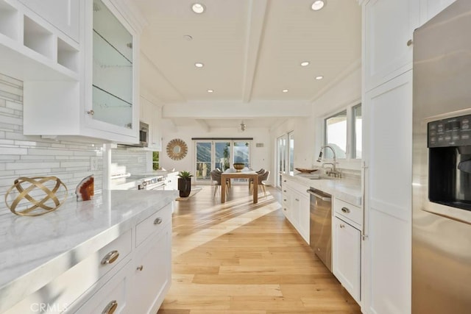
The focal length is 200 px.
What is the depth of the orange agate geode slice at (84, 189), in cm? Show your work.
Edges: (87, 176), (87, 200)
Physical size ≈ 16.5 cm
Apparent size = 200 - 176 = 24 px
Distance from the camera = focal length × physical size / apparent size = 200 × 16.5 / 24 = 137.5 cm
